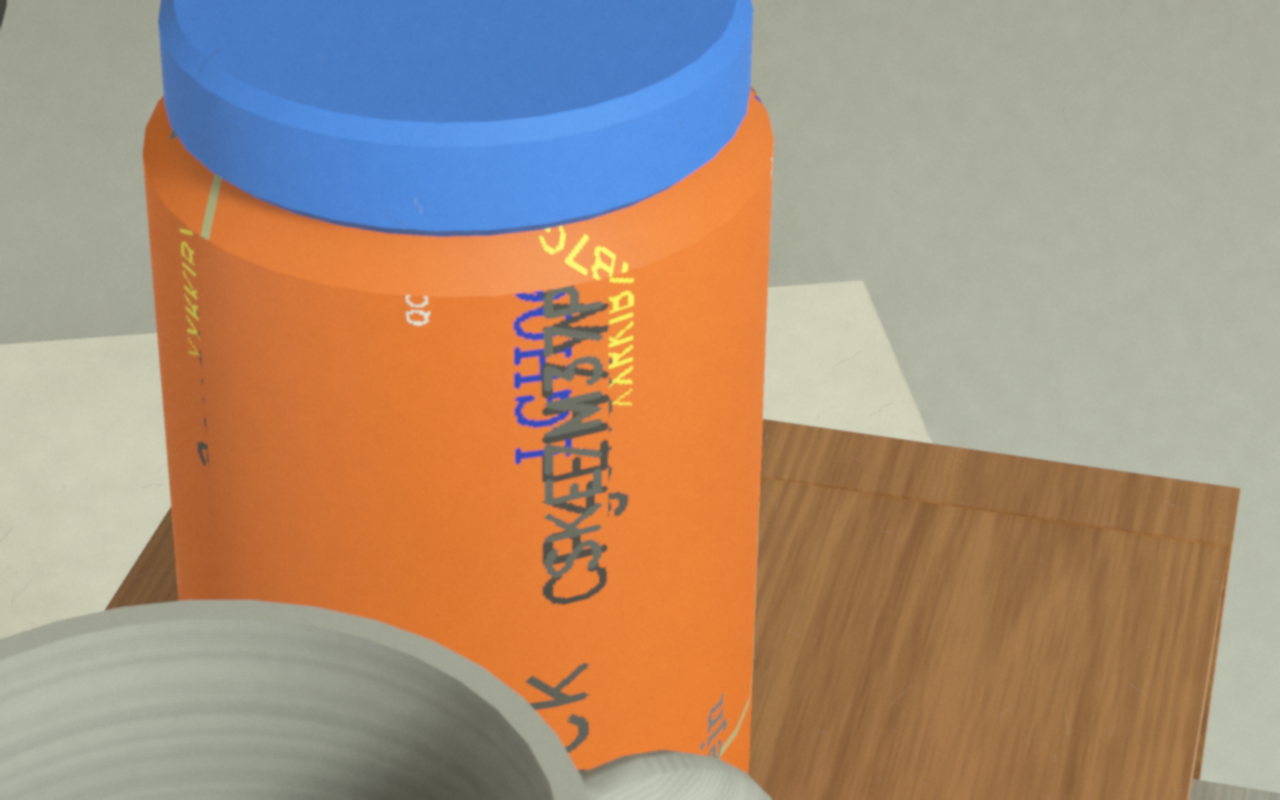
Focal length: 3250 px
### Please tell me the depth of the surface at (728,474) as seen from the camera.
That's 41.4 cm.

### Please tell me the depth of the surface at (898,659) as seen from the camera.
That's 49.5 cm.

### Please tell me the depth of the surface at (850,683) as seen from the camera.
That's 49.0 cm.

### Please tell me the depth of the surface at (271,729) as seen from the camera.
That's 32.3 cm.

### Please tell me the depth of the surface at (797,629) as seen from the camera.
That's 50.1 cm.

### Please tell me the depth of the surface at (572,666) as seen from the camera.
That's 40.9 cm.

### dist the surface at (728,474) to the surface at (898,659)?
9.1 cm

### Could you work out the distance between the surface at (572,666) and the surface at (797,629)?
That's roughly 9.8 cm.

